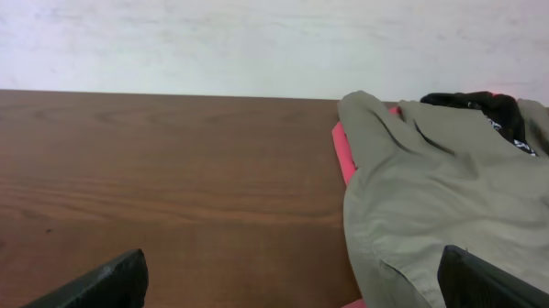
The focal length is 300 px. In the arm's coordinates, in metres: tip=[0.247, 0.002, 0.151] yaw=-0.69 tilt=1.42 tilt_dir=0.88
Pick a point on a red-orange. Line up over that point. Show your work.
Red-orange: at (343, 150)
Where the gripper would land: below the picture
Gap right in the picture ≈ 0.075 m
Gap up in the picture ≈ 0.307 m
Picture right, in the arm's axes = (cos(yaw), sin(yaw)) = (cos(-0.69), sin(-0.69)) = (0.771, -0.637)
Picture up, in the arm's axes = (-sin(yaw), cos(yaw)) = (0.637, 0.771)
Move = gap right × picture right + gap up × picture up = 0.075 × (0.771, -0.637) + 0.307 × (0.637, 0.771) = (0.253, 0.189) m
Target = tip + move = (0.247, 0.002) + (0.253, 0.189) = (0.500, 0.191) m
Distance to move = √(0.253² + 0.189²) = 0.316 m
Lined up before moving (within 0.02 m)? 0.316 ≥ 0.02, so no
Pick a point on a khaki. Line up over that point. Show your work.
Khaki: at (459, 202)
Where the gripper would land: below the picture
Gap right in the picture ≈ 0.183 m
Gap up in the picture ≈ 0.186 m
Picture right, in the arm's axes = (cos(yaw), sin(yaw)) = (cos(-0.69), sin(-0.69)) = (0.771, -0.637)
Picture up, in the arm's axes = (-sin(yaw), cos(yaw)) = (0.637, 0.771)
Move = gap right × picture right + gap up × picture up = 0.183 × (0.771, -0.637) + 0.186 × (0.637, 0.771) = (0.260, 0.027) m
Target = tip + move = (0.247, 0.002) + (0.260, 0.027) = (0.507, 0.029) m
Distance to move = √(0.260² + 0.027²) = 0.261 m
Lined up before moving (within 0.02 m)? 0.261 ≥ 0.02, so no
